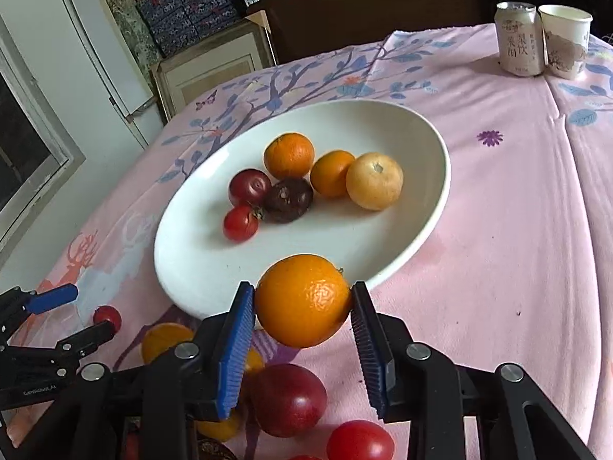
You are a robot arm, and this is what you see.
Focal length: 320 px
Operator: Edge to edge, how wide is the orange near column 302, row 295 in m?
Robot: around 0.035 m
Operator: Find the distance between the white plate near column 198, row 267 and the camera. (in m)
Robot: around 0.254 m
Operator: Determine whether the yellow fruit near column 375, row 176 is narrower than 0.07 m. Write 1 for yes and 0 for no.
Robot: 1
